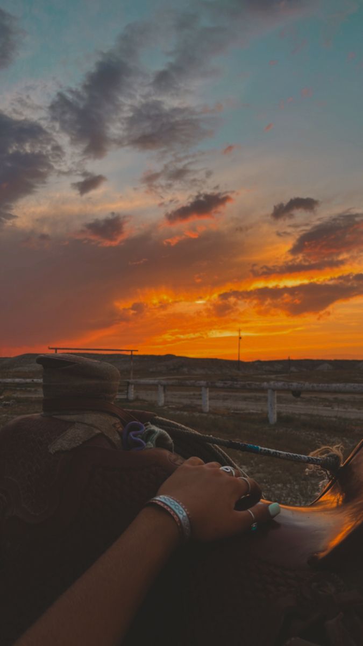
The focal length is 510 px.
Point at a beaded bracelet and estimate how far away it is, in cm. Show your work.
Location: (175, 513)
Edges: (159, 495), (190, 533)
Size in the image = √((190 - 159)² + (533 - 495)²) = 49 px
Actual size ≈ 5.8 cm
Distance from the camera = focal length × actual size / size in the image = 510 × 5.8 / 49 = 60.4 cm
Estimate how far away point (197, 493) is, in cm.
62.9
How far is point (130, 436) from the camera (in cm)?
78.9
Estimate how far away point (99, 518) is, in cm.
69.0
